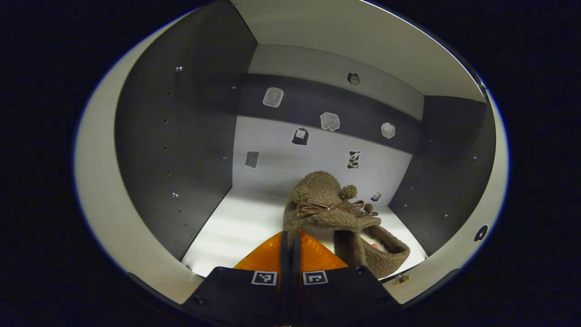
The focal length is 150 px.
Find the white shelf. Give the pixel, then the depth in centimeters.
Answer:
(236,227), 24.4 centimeters

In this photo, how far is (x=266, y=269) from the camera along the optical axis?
0.227 ft

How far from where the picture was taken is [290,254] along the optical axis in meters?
0.093

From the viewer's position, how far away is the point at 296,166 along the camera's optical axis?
35.4cm

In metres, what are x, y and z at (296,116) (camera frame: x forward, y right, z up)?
(0.308, 0.015, 0.124)

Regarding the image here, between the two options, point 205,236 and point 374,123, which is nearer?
point 205,236

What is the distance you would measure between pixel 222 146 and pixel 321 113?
0.753ft

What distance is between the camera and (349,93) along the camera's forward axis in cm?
28.2

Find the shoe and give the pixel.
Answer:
(323, 200)

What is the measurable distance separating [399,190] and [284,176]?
0.375 meters

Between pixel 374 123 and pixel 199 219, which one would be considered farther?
pixel 374 123

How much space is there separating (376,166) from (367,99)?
0.204m

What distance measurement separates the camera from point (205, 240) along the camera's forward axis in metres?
0.187

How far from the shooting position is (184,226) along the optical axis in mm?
153

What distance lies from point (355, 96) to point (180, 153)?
367mm

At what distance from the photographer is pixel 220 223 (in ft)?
0.793

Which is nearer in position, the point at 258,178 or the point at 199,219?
the point at 199,219

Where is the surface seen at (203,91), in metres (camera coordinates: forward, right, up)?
(0.148, -0.118, 0.116)

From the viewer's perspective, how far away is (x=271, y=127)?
317 millimetres
